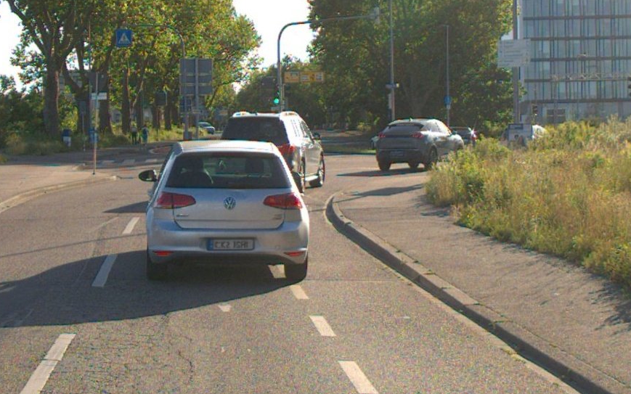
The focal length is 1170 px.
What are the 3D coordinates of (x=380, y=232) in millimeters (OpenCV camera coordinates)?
(943, 489, 17223)

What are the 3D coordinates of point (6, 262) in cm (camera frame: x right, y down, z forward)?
(-382, 78, 1432)

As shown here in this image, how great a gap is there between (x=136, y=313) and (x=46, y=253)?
5.28 m

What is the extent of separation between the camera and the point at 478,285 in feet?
39.3

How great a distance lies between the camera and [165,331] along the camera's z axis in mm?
9181

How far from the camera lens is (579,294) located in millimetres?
11110

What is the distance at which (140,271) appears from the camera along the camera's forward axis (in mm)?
13067

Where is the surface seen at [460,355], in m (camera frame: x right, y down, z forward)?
(1.04, 1.09, 8.65)

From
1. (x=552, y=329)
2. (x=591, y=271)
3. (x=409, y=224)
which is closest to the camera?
(x=552, y=329)

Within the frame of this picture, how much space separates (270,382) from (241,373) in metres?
0.27

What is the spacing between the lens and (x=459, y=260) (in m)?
13.8

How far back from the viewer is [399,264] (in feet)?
47.2

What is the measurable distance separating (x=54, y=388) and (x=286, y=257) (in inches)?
200

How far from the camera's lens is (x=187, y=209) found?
38.6ft

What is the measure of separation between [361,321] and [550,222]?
298 inches

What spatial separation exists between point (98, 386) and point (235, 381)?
856 millimetres

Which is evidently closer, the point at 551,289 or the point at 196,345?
the point at 196,345

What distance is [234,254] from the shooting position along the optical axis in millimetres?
11704

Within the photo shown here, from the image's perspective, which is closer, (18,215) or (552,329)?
(552,329)

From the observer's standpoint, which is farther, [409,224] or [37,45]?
[37,45]

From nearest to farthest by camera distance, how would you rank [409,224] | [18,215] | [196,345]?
1. [196,345]
2. [409,224]
3. [18,215]

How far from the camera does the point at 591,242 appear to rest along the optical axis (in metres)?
13.7

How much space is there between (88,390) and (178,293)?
4.44m
